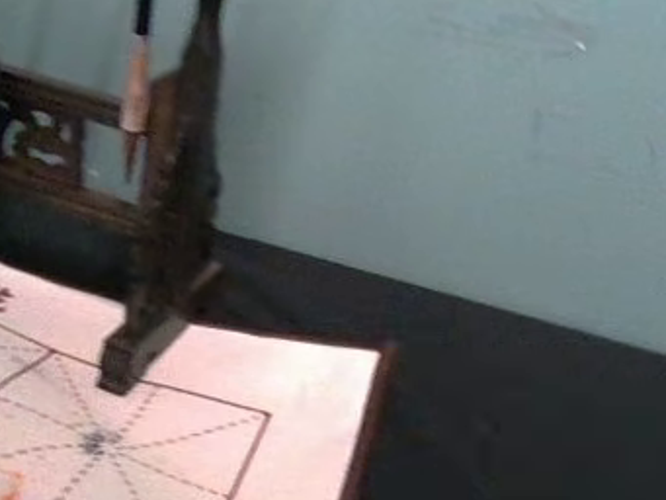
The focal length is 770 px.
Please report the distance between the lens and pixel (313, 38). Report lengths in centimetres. About 42.4 cm.
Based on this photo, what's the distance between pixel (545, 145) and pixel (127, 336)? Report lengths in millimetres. About 243 mm.
